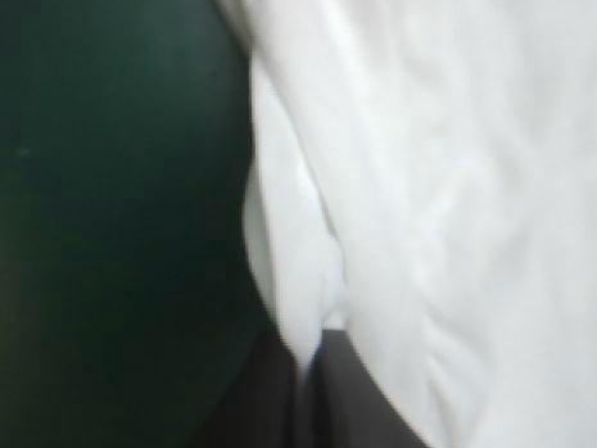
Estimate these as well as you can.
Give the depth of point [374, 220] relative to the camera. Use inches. about 6.4 in
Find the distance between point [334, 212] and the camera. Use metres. about 0.156 m
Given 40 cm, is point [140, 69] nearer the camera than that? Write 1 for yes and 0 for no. 1
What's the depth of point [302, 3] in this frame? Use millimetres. about 154 mm
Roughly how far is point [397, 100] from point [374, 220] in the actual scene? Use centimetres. about 3.2 cm
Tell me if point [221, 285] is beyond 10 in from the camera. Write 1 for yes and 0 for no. 0
